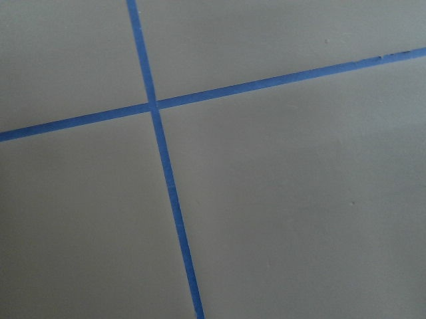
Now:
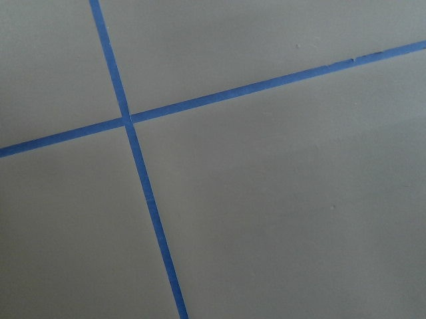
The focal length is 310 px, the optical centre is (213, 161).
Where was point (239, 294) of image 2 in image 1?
[254, 285]
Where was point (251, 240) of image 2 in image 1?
[269, 232]
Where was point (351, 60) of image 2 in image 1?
[379, 57]
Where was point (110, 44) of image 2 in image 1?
[140, 28]
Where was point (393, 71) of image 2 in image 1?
[420, 71]
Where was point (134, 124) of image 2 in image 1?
[160, 110]
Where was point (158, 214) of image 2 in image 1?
[178, 201]
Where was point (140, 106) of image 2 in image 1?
[166, 92]
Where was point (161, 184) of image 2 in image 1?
[183, 171]
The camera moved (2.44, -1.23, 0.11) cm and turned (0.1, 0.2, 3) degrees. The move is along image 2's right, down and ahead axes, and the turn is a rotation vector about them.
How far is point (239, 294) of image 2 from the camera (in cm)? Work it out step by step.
In image 1: (254, 285)
Lens distortion: small
With the camera's turn undone = (254, 285) rotated by (-0.1, -0.2, -3) degrees = (259, 283)
Shift in x = 259 - 239 = 20 px
Pixels from centre = 259 - 213 = 46 px
Depth = (focal length * move right - pixels from centre * move ahead) / shift = (310 * 2.44 - 46 * 0.11) / 20 = (756.4 - 5.06) / 20 = 751.34 / 20 = 37.6 cm
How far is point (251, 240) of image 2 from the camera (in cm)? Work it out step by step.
In image 1: (269, 232)
Lens distortion: small
With the camera's turn undone = (269, 232) rotated by (-0.1, -0.2, -3) degrees = (272, 230)
Shift in x = 272 - 251 = 21 px
Pixels from centre = 272 - 213 = 59 px
Depth = (focal length * move right - pixels from centre * move ahead) / shift = (310 * 2.44 - 59 * 0.11) / 21 = (756.4 - 6.49) / 21 = 749.91 / 21 = 35.7 cm
